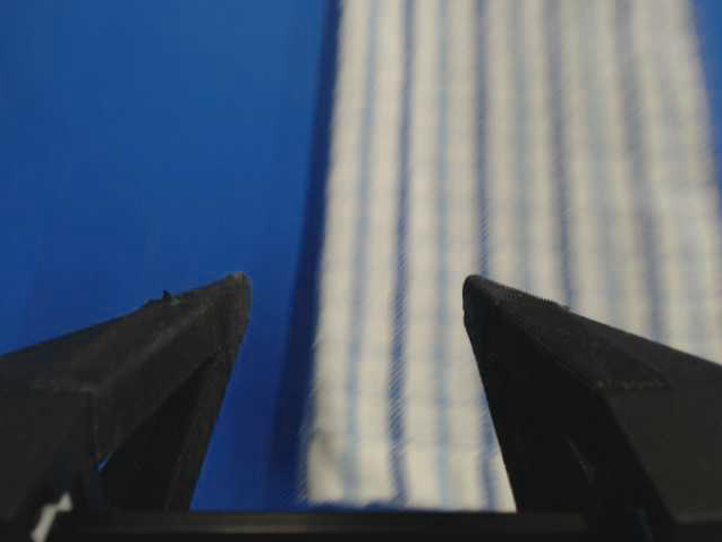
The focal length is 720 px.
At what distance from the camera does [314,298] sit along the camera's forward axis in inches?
8.30

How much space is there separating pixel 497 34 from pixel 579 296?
0.094 m

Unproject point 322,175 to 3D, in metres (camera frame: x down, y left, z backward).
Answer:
(-0.030, 0.012, -0.223)

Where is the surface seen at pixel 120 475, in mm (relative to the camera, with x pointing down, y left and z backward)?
(34, 40, -118)

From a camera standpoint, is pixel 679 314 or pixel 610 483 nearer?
pixel 610 483

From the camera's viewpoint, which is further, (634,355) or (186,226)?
(186,226)

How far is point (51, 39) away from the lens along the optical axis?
0.775ft

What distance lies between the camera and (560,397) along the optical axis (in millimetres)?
97

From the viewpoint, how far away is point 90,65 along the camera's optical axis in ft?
0.766

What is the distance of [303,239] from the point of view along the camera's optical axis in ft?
0.709

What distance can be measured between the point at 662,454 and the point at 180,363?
2.74 inches

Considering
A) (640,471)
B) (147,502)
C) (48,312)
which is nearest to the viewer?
(640,471)

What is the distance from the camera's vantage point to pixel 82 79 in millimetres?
232

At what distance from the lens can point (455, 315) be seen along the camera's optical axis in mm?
211

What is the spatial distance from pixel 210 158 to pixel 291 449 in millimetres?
92

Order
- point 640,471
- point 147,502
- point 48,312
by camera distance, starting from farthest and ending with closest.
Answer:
point 48,312
point 147,502
point 640,471

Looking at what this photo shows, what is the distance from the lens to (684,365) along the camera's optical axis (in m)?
0.090

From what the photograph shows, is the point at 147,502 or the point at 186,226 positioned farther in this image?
the point at 186,226

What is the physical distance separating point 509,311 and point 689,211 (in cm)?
13.1

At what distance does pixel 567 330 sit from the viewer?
0.350 feet

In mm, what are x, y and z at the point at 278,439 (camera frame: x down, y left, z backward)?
(46, 23, -198)

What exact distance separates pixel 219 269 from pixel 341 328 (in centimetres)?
4.0

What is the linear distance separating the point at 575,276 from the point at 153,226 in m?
0.128
